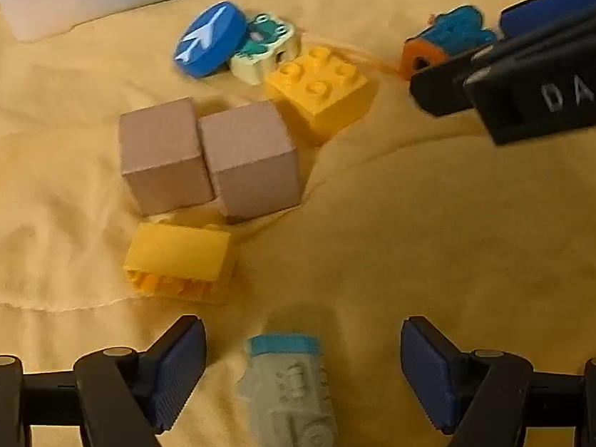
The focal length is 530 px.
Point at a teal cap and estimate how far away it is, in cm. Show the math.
Position in the image: (284, 344)
Endpoints: (248, 345), (319, 344)
Span in pixels = √((319 − 248)² + (345 − 344)²) = 71 px
Actual span ≈ 2.0 cm
Distance = focal length × actual span / span in pixels = 530 × 2.0 / 71 = 14.9 cm
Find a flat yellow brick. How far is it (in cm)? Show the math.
Position in the image: (179, 258)
Endpoints: (125, 257), (234, 264)
Span in pixels = √((234 − 125)² + (264 − 257)²) = 109 px
Actual span ≈ 3.5 cm
Distance = focal length × actual span / span in pixels = 530 × 3.5 / 109 = 17.0 cm
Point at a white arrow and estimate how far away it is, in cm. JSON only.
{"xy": [204, 37], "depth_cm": 22.5}
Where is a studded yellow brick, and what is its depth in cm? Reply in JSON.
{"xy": [319, 87], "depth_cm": 20.2}
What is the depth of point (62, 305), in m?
0.167
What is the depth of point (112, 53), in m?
0.246
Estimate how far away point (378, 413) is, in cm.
14.7
